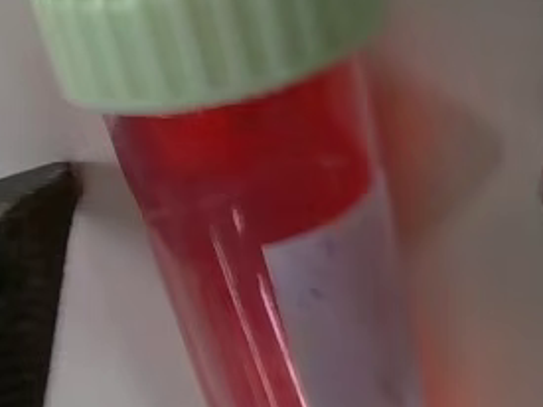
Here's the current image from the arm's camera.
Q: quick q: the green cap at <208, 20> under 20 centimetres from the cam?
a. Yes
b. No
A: a. Yes
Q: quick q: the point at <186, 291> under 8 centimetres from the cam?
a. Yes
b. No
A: b. No
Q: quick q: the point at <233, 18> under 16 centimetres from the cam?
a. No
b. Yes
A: b. Yes
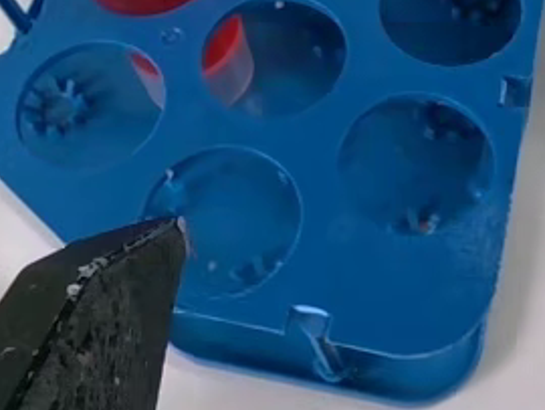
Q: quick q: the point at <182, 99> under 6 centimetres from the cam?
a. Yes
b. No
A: b. No
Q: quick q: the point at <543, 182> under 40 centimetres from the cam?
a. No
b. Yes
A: b. Yes
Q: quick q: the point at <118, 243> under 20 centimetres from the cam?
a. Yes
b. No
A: a. Yes
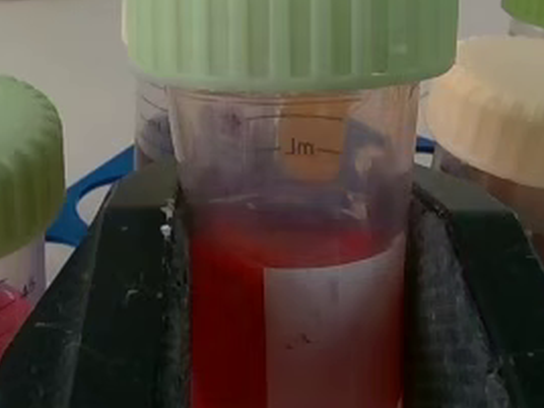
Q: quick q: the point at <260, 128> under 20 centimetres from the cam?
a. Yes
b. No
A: a. Yes
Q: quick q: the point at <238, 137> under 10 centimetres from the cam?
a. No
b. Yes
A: b. Yes
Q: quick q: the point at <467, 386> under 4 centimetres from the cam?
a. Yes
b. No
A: b. No
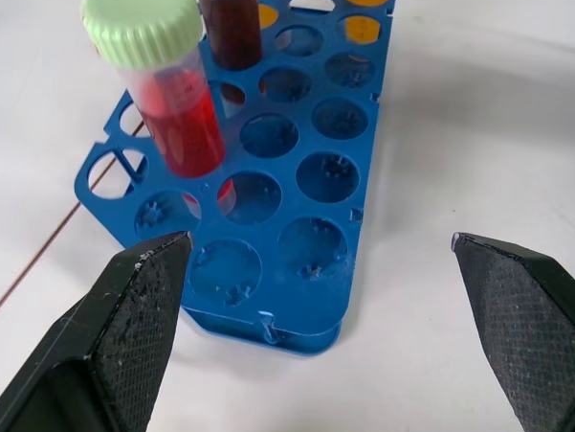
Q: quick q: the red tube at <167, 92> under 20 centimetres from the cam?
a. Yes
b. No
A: a. Yes
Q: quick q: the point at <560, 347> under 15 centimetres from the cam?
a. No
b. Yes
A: b. Yes
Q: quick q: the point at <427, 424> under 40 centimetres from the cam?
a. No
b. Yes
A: b. Yes
